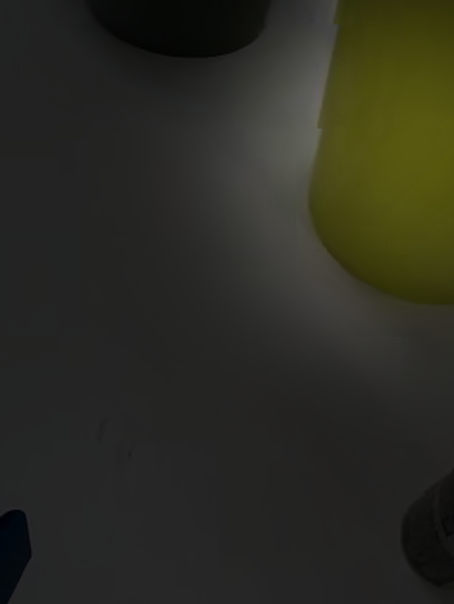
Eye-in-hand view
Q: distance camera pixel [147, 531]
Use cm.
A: 30.4 cm.
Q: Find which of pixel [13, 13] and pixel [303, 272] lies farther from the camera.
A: Pixel [13, 13].
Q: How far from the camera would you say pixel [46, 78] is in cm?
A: 48.6 cm.
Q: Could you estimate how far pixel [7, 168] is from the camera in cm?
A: 42.7 cm.
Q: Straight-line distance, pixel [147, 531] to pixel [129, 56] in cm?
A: 37.1 cm.
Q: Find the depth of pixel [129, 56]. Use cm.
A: 51.6 cm.
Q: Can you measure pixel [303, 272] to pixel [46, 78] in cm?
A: 24.4 cm.
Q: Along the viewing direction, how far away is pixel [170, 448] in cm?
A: 33.1 cm.
